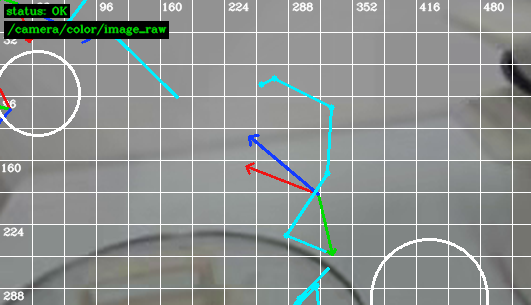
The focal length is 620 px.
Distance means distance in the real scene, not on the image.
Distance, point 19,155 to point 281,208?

around 32.6 centimetres

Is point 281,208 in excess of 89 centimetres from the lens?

no

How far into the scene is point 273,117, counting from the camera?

around 70.0 centimetres

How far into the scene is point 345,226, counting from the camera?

around 52.2 centimetres

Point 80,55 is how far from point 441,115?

around 39.9 centimetres

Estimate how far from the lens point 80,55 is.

around 65.6 centimetres

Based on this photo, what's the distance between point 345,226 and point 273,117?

around 21.2 centimetres

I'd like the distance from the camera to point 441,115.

around 70.8 centimetres

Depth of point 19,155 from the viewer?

around 69.0 centimetres

